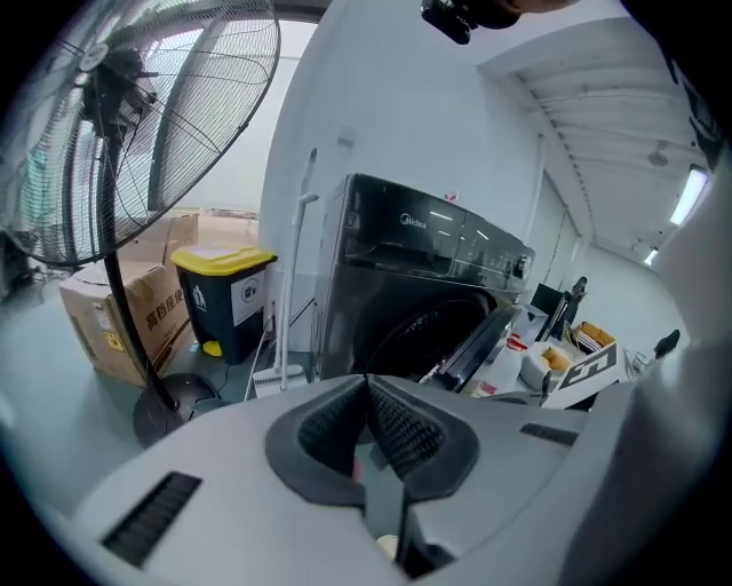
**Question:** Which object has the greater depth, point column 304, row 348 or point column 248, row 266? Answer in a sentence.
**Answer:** Point column 304, row 348 lies farther out.

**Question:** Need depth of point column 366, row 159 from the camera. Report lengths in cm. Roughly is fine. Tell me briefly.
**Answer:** 85 centimeters or so.

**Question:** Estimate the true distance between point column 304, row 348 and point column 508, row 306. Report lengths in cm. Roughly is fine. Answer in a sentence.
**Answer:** I get 104 centimeters.

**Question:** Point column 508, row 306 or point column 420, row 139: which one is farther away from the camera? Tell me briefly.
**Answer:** Point column 420, row 139.

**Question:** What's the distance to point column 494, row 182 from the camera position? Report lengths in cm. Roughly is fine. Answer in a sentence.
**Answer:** It's about 114 centimeters away.

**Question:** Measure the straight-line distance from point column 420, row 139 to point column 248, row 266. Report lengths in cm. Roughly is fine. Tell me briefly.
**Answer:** Approximately 123 centimeters.

